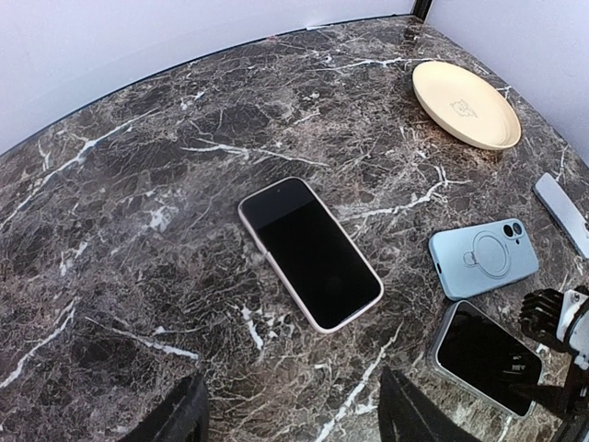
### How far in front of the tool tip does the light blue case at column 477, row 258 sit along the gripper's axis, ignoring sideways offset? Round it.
19 centimetres

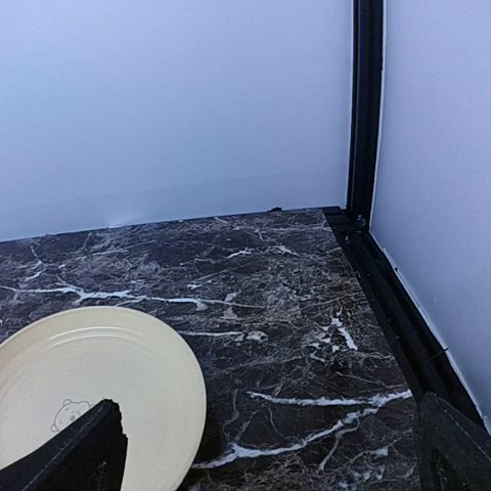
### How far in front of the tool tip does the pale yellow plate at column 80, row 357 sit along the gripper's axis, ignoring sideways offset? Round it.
12 centimetres

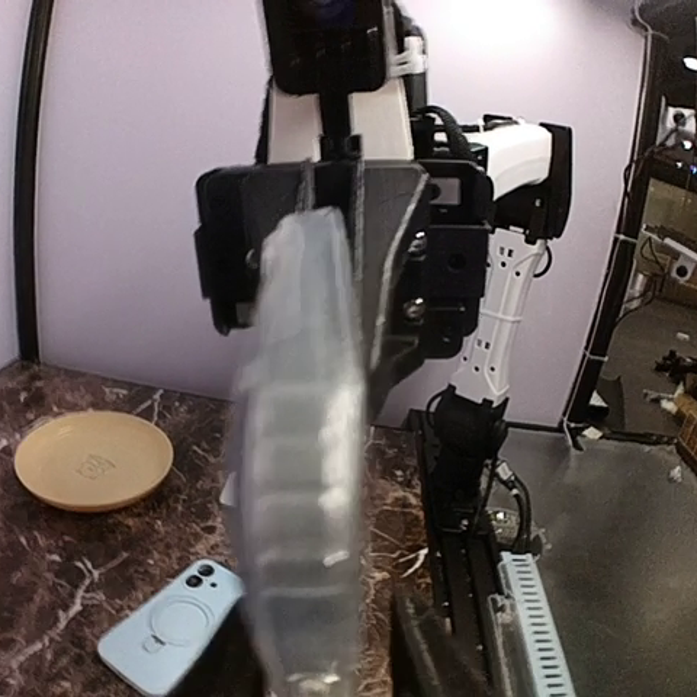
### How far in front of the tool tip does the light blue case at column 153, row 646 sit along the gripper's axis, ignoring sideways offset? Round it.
15 centimetres

